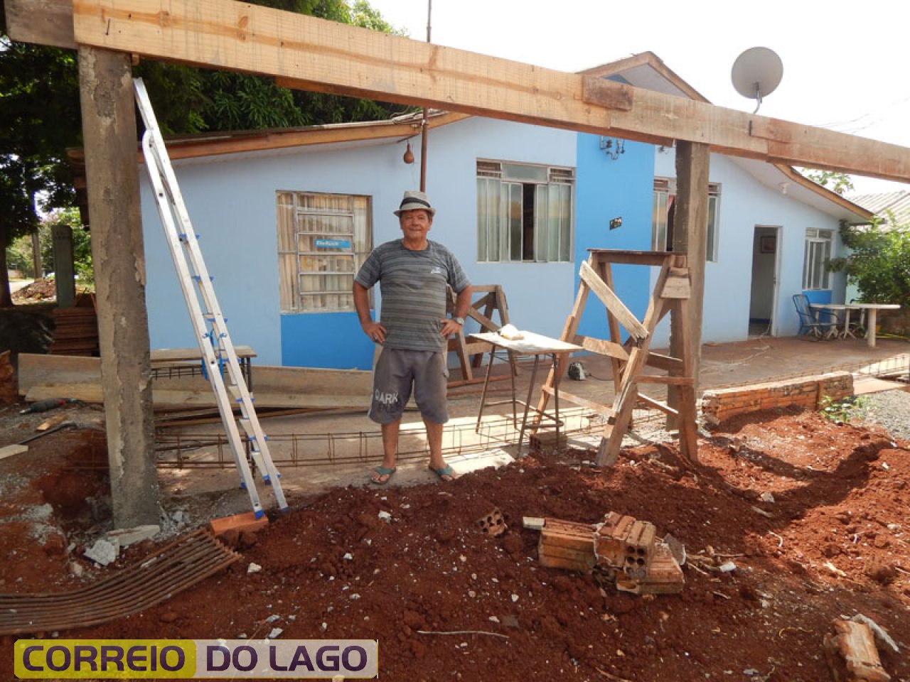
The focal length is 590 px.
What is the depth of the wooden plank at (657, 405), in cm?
457.4
